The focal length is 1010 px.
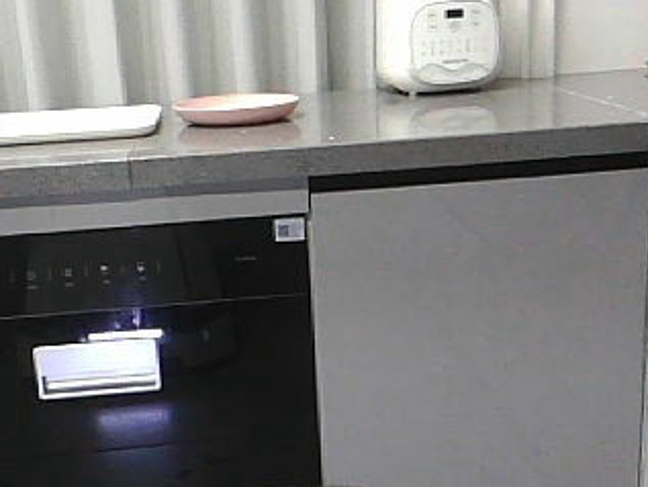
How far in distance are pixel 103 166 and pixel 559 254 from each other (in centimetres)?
61.8

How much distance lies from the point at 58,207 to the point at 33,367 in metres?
0.23

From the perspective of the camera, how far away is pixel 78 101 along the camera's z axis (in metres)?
1.95

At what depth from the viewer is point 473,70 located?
5.722 ft

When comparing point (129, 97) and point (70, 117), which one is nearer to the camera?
point (70, 117)

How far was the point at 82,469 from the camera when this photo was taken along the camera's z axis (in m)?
1.41

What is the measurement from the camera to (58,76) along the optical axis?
1922mm

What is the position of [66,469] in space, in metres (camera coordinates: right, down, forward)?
(-0.361, 0.318, 1.406)

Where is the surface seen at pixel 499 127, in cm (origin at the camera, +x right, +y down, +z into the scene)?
(23.4, -15.3, 136.9)

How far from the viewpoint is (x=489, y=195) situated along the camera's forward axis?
1.36 meters

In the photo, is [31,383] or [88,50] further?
[88,50]

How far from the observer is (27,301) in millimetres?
1339

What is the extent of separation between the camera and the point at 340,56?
1.97 metres

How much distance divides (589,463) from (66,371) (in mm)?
764

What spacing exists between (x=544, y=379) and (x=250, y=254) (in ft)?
1.50

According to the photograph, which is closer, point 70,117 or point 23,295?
point 23,295

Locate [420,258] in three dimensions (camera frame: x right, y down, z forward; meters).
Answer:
(0.130, 0.022, 1.374)

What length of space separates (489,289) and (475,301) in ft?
0.08

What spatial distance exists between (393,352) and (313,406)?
0.14 metres

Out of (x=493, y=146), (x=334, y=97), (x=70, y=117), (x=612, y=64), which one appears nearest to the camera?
(x=493, y=146)

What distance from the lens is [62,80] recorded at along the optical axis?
6.335 feet

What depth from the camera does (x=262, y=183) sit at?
1329mm

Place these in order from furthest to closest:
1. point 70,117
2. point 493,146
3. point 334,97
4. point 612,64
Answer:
point 612,64 → point 334,97 → point 70,117 → point 493,146
